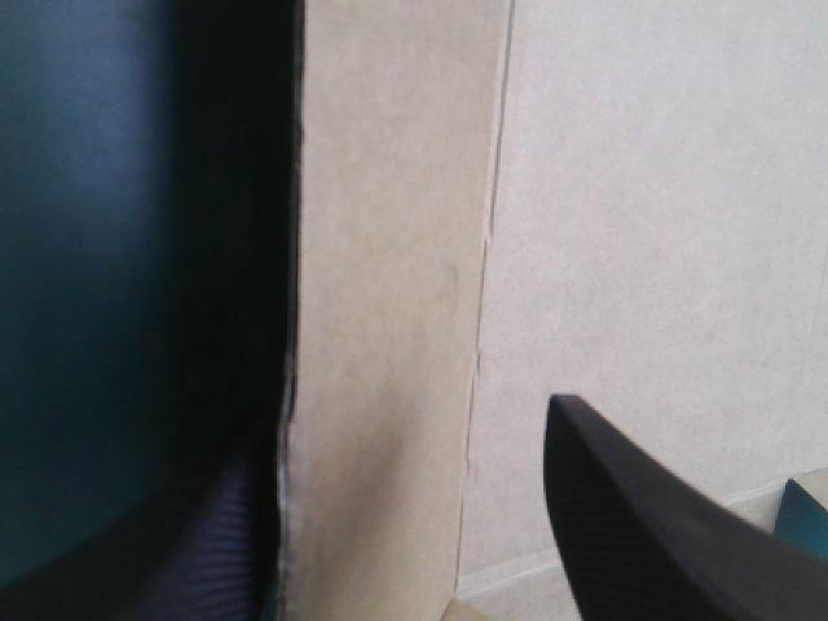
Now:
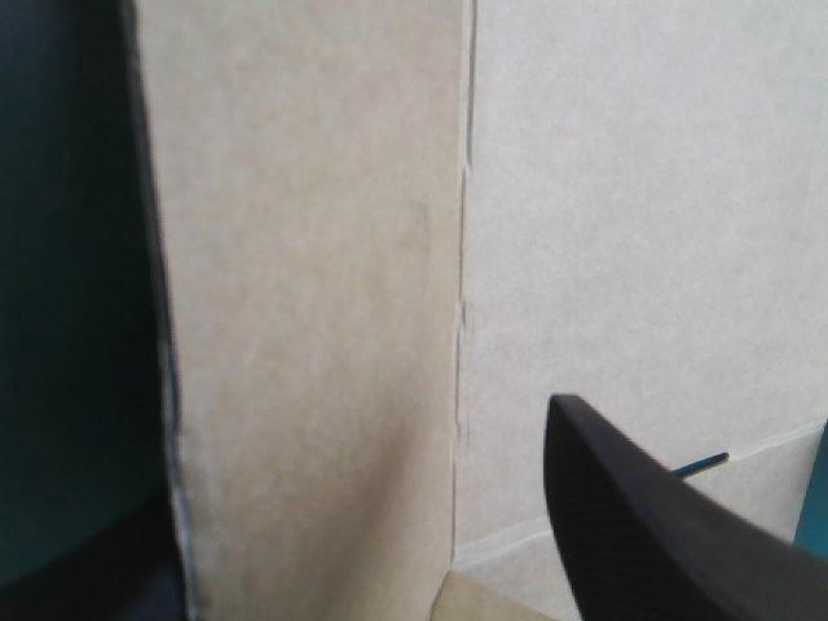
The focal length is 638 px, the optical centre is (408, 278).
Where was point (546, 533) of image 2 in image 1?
[538, 568]
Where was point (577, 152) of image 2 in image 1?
[578, 229]
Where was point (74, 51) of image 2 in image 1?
[195, 132]
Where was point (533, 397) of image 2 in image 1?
[532, 441]
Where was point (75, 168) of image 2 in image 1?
[185, 225]
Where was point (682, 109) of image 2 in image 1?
[665, 198]
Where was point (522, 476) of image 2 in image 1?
[519, 514]
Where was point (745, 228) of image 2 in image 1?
[716, 301]
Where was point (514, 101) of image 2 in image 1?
[529, 185]
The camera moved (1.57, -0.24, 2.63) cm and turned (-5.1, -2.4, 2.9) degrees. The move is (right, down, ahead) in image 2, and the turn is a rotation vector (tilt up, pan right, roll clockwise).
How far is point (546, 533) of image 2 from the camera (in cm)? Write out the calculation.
Same point in image 1: (538, 568)
Lens distortion: small
With the camera's turn undone = (538, 568) rotated by (5.1, 2.4, -2.9) degrees = (574, 497)
Parallax in y = 497 - 533 = -36 px
Pixels from centre = 497 - 278 = 219 px
Depth = (focal length * move down - pixels from centre * move ahead) / parallax = (638 * (-0.24) - 219 * 2.63) / (-36) = (-153.12 - 575.97) / (-36) = -729.09 / (-36) = 20.3 cm
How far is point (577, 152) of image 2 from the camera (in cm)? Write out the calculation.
Same point in image 1: (578, 229)
Lens distortion: small
With the camera's turn undone = (578, 229) rotated by (5.1, 2.4, -2.9) degrees = (605, 161)
Parallax in x = 605 - 577 = 28 px
Pixels from centre = 605 - 408 = 197 px
Depth = (focal length * move right - pixels from centre * move ahead) / parallax = (638 * 1.57 - 197 * 2.63) / 28 = (1001.66 - 518.11) / 28 = 483.55 / 28 = 17.3 cm
